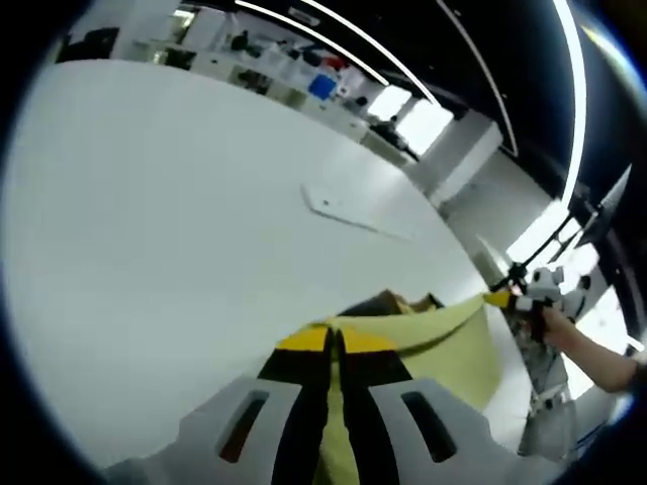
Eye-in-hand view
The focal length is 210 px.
[INFO] nearest pick (the point at (198, 212), the yellow garment located at (445, 338)): the point at (198, 212)
[INFO] nearest pick (the point at (382, 271), the point at (215, 332)): the point at (215, 332)
[INFO] nearest pick (the white tabletop located at (172, 252), the point at (428, 369)): the white tabletop located at (172, 252)
[INFO] nearest pick (the point at (450, 361), the point at (179, 261)): the point at (179, 261)
[INFO] line length the white tabletop located at (172, 252) to the yellow garment located at (445, 338): 28.9 cm
